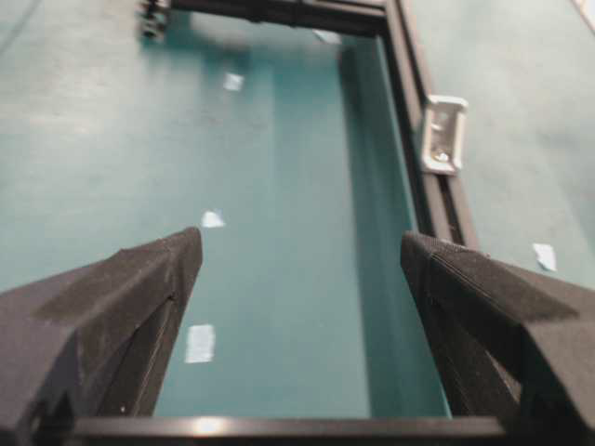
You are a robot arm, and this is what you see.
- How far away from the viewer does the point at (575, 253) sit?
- Around 0.321 metres.
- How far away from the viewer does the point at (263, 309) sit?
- Around 0.267 metres.
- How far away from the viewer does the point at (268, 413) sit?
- Around 0.234 metres.
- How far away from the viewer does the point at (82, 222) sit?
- Around 0.287 metres.
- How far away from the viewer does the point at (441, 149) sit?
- Around 0.302 metres.
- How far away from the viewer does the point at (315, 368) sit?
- Around 0.250 metres.
